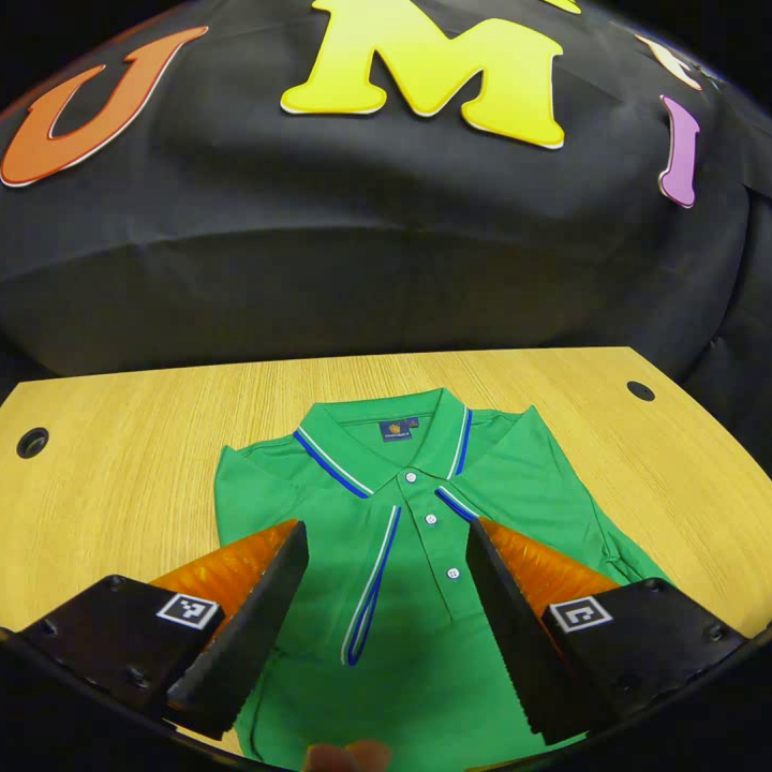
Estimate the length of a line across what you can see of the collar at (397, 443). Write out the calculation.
Actual size ~ 14.1 cm
Edges: (311, 454), (468, 435)
Apparent size = sqrt((468 - 311)**2 + (454 - 435)**2) = 158 px
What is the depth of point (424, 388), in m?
0.38
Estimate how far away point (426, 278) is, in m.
0.38
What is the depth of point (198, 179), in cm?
23.5
